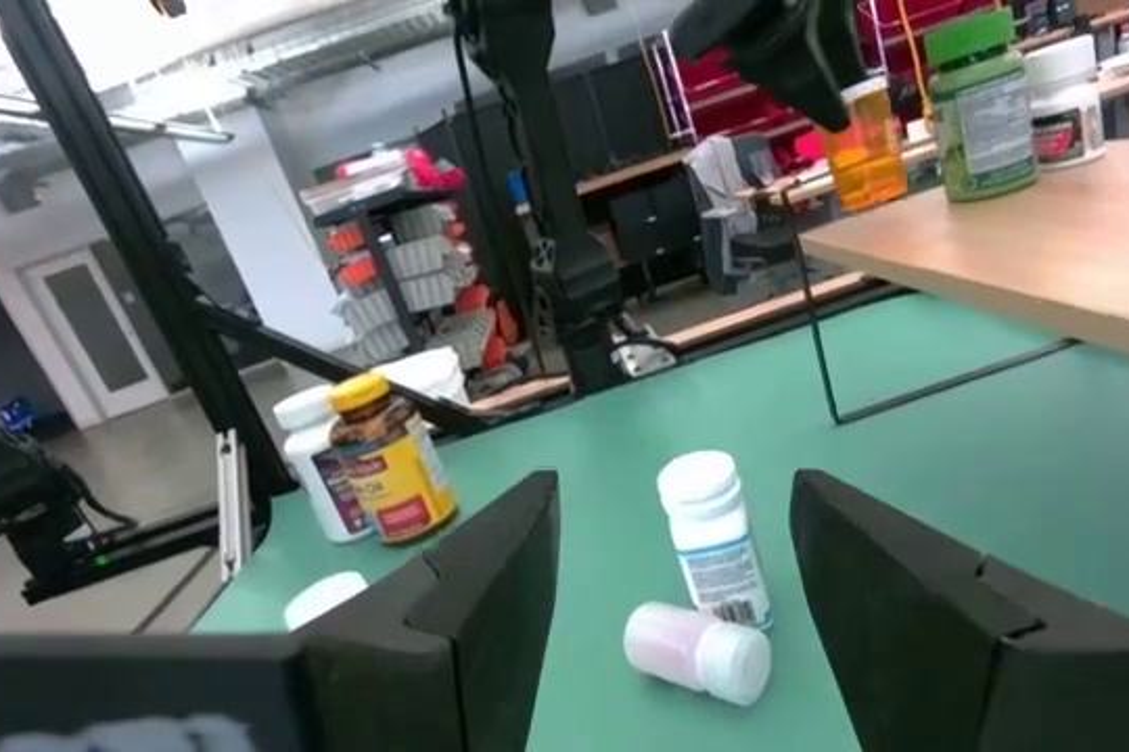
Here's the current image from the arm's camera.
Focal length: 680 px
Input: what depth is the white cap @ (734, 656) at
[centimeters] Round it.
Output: 29
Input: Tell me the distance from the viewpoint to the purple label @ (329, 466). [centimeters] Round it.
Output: 55
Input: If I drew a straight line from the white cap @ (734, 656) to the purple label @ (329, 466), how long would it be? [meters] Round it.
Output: 0.39
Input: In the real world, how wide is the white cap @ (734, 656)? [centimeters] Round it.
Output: 3
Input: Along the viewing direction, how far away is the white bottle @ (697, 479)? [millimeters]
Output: 320
